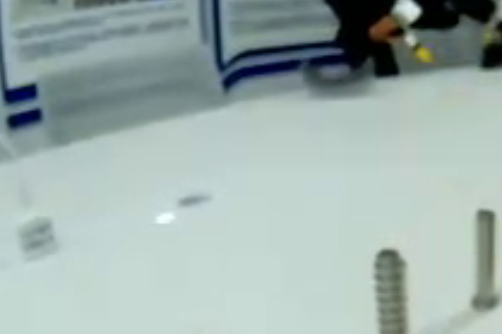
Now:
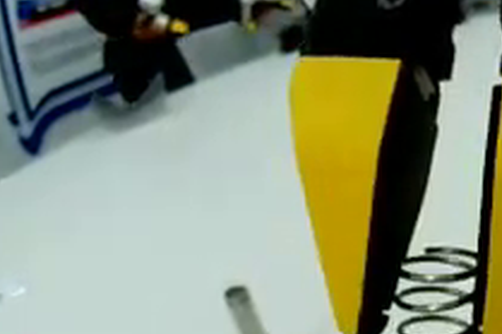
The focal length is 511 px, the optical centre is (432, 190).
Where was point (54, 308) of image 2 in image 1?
[268, 215]
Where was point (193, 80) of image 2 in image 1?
[398, 73]
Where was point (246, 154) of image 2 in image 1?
[454, 142]
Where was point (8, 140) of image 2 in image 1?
[209, 82]
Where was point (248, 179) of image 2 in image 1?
[458, 160]
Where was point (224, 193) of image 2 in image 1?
[436, 166]
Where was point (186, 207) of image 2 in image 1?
[399, 169]
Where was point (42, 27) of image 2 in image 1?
out of view
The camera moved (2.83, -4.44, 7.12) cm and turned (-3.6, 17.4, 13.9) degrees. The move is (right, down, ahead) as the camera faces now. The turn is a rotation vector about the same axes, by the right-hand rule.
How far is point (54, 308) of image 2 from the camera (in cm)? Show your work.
Same point in image 1: (268, 215)
Lens distortion: too large to triangulate
Estimated depth ≈ 30.6 cm
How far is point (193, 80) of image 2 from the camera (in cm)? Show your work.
Same point in image 1: (398, 73)
Lens distortion: too large to triangulate
Estimated depth ≈ 125.6 cm
